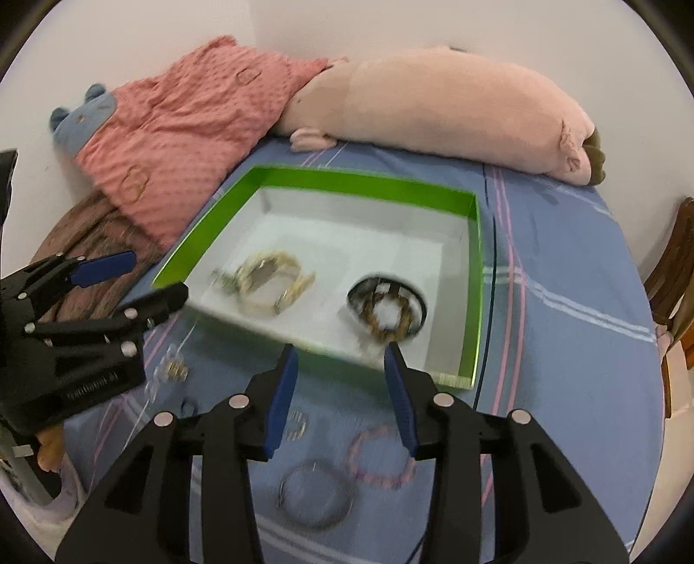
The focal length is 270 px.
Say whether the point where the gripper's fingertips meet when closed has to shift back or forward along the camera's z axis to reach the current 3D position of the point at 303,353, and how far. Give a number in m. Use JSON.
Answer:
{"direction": "forward", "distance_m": 0.050}

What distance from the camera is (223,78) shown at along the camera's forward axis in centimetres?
38.2

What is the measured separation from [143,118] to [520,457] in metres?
0.587

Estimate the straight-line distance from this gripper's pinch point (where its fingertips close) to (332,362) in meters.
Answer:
0.049

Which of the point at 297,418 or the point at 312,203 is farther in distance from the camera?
the point at 312,203

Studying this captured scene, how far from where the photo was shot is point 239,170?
0.443 metres

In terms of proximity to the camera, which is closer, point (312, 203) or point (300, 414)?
point (300, 414)

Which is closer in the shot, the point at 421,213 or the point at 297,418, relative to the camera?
the point at 297,418

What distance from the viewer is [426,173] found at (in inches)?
15.71

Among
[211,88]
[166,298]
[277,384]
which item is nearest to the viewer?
[277,384]

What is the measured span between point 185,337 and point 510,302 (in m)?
0.353

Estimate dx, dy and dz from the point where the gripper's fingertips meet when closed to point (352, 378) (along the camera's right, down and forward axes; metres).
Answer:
(0.006, 0.035, 0.062)

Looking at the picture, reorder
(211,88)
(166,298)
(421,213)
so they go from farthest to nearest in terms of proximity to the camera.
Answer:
(211,88) > (421,213) > (166,298)

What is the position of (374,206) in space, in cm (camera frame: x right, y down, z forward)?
(3.8, -9.1, 30.7)

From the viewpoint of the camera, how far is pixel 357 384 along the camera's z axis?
0.656ft

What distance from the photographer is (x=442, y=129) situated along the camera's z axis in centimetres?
37.3

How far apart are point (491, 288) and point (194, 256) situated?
1.065ft

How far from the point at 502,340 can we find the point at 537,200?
304mm

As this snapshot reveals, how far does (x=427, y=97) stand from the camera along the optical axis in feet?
1.155

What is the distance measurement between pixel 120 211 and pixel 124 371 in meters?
0.357

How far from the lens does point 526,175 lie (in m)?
0.411

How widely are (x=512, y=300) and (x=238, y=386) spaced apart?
28.9cm

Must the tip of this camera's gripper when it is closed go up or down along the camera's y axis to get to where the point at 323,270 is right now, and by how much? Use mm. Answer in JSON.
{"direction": "up", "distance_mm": 51}

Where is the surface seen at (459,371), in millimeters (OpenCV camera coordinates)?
(87, 66, 179)

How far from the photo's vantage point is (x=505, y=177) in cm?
40.3

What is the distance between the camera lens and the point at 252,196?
33.0 cm

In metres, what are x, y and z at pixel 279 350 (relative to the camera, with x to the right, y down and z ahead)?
(-0.048, 0.051, 0.195)
